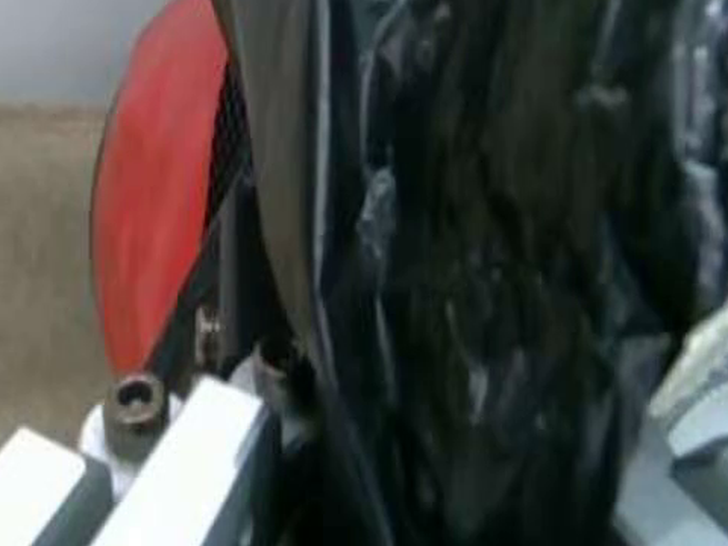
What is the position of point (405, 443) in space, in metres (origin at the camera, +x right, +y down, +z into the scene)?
(0.004, 0.013, 0.077)

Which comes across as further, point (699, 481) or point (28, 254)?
point (28, 254)

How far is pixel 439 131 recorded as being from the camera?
73 millimetres

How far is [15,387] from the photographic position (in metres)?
0.374

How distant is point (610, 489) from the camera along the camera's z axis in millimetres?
72

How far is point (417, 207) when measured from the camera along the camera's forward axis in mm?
74

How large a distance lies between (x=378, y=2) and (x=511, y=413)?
0.032 meters

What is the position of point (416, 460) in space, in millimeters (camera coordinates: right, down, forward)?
(5, 14, 77)

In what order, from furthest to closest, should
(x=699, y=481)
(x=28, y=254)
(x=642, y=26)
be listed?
(x=28, y=254)
(x=699, y=481)
(x=642, y=26)

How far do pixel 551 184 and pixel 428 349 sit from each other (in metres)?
0.017

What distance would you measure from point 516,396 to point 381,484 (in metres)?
0.016

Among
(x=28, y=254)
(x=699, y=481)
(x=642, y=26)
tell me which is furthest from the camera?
(x=28, y=254)

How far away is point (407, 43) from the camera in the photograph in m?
0.073

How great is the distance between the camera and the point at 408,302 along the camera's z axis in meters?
0.076

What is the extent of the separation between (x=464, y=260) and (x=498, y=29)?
0.053ft

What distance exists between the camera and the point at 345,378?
0.256 ft

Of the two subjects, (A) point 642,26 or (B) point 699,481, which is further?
(B) point 699,481

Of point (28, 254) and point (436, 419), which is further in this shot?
point (28, 254)

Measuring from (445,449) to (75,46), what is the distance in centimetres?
35.7

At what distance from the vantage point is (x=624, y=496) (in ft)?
0.266

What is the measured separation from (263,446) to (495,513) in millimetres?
26

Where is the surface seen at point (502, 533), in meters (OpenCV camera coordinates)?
(0.013, 0.018, 0.075)

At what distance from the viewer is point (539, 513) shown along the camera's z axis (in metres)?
0.073
